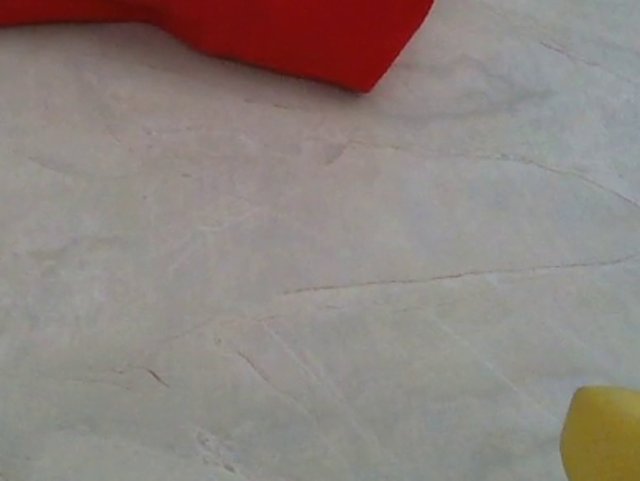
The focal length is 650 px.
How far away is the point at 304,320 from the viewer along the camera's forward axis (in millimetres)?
169

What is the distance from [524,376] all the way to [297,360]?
0.056m

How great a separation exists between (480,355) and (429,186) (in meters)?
0.054

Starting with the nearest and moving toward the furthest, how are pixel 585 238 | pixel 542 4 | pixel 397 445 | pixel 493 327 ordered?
pixel 397 445 < pixel 493 327 < pixel 585 238 < pixel 542 4

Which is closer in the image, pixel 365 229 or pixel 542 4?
pixel 365 229

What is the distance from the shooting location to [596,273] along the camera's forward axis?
191 mm

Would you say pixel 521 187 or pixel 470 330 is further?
pixel 521 187

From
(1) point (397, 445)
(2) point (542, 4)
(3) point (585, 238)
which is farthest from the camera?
(2) point (542, 4)

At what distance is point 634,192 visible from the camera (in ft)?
0.691

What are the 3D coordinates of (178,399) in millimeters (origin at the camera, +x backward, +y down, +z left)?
(-152, 37, 34)

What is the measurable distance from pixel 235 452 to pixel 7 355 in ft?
0.196

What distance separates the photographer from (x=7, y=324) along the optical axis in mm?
155

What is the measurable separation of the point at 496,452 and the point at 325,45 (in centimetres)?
12.4

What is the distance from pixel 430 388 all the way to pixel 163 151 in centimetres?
10.1

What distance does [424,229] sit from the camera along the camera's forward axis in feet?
0.627

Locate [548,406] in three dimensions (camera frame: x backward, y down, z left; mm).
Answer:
(-167, 39, -54)

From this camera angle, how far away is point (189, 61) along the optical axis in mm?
216

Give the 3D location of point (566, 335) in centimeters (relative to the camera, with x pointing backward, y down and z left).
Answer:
(-17.9, 2.4, -6.3)

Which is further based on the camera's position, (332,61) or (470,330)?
(332,61)

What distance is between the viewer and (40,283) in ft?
0.532

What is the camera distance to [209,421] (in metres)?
0.151

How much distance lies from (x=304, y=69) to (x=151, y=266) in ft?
0.277

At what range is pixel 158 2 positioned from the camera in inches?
7.62
